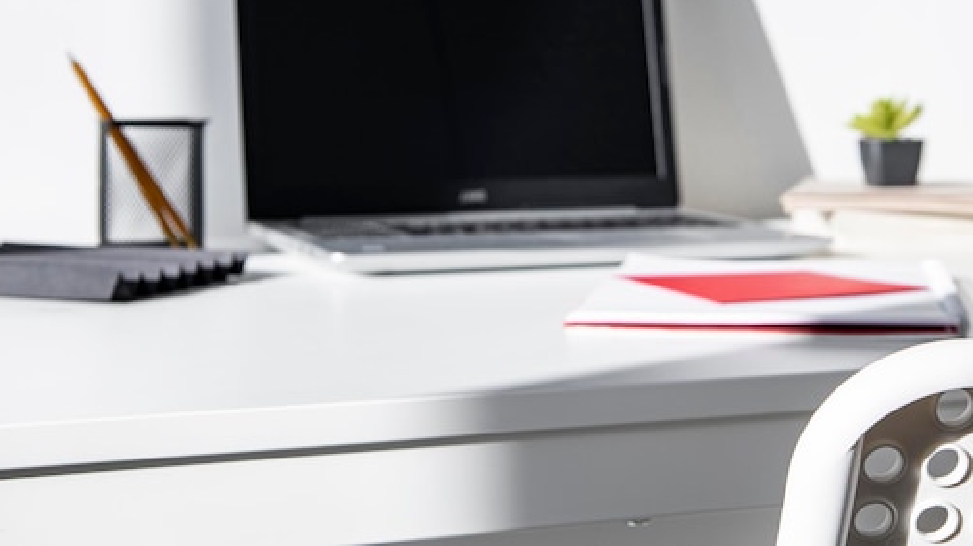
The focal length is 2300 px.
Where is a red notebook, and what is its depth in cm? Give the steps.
Location: (777, 297)
Opposite edges: (589, 297), (958, 297)
Size in the image = 958 - 589 = 369 px
Physical size: about 25.0 cm
Depth = focal length * physical size / size in the image = 2300 * 25.0 / 369 = 155.8 cm
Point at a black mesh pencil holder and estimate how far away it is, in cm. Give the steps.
Location: (164, 170)
Opposite edges: (122, 245), (172, 120)
Size in the image = sqrt((172 - 122)^2 + (245 - 120)^2) = 135 px
Physical size: about 10.9 cm
Depth = focal length * physical size / size in the image = 2300 * 10.9 / 135 = 185.7 cm
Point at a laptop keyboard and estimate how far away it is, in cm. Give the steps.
Location: (506, 225)
Opposite edges: (310, 225), (729, 222)
Size in the image = sqrt((729 - 310)^2 + (225 - 222)^2) = 419 px
Physical size: about 34.7 cm
Depth = focal length * physical size / size in the image = 2300 * 34.7 / 419 = 190.5 cm
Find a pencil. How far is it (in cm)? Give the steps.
Location: (139, 170)
Opposite edges: (70, 56), (187, 247)
Size in the image = sqrt((187 - 70)^2 + (247 - 56)^2) = 224 px
Physical size: about 17.8 cm
Depth = focal length * physical size / size in the image = 2300 * 17.8 / 224 = 182.8 cm
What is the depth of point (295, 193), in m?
1.970
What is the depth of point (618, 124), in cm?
207.7
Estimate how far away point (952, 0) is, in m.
2.285
